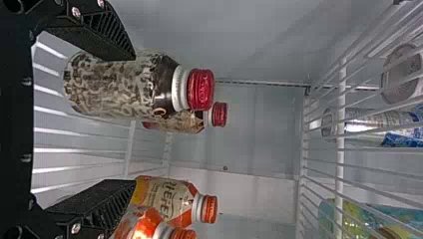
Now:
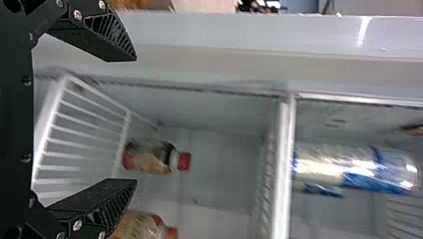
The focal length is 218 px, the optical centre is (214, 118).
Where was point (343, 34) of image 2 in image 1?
out of view
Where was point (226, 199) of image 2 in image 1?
[263, 164]
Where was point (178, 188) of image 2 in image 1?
[204, 154]
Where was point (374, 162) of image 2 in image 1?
out of view
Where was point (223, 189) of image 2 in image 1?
[259, 153]
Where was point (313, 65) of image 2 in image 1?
out of view
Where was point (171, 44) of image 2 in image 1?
out of view
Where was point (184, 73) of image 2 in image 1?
out of view
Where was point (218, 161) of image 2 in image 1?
[251, 121]
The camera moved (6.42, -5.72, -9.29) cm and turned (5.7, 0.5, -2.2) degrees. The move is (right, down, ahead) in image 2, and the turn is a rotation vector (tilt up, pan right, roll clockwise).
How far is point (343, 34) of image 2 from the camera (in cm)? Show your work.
In image 1: out of view, so can't triangulate
Estimated depth ≈ 18.2 cm
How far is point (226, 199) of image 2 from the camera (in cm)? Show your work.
In image 1: (263, 164)
Lens distortion: small
With the camera's turn undone = (263, 164) rotated by (-5.7, -0.5, 2.2) degrees = (260, 189)
Disparity in x = 260 - 226 = 34 px
Pixels from centre = 260 - 214 = 46 px
Depth = (focal length * move right - pixels from centre * move ahead) / disparity = (218 * 6.42 - 46 * (-9.29)) / 34 = (1399.56 - (-427.34)) / 34 = 1826.9 / 34 = 53.7 cm
